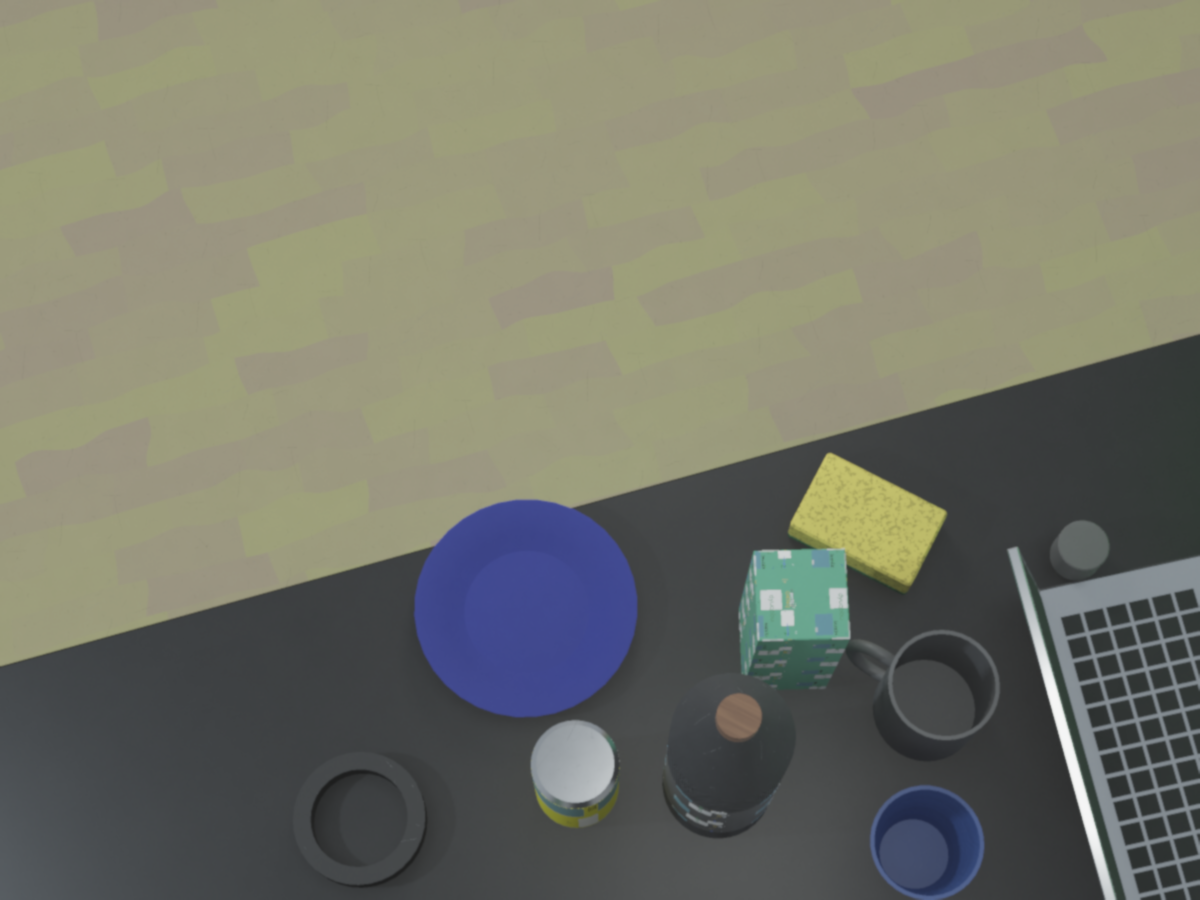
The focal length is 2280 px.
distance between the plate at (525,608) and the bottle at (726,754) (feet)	1.1
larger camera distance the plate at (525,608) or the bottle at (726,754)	plate
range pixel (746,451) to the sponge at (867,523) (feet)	3.3
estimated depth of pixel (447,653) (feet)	6.0
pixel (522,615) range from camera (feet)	6.1
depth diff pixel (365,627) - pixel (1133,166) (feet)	-3.6
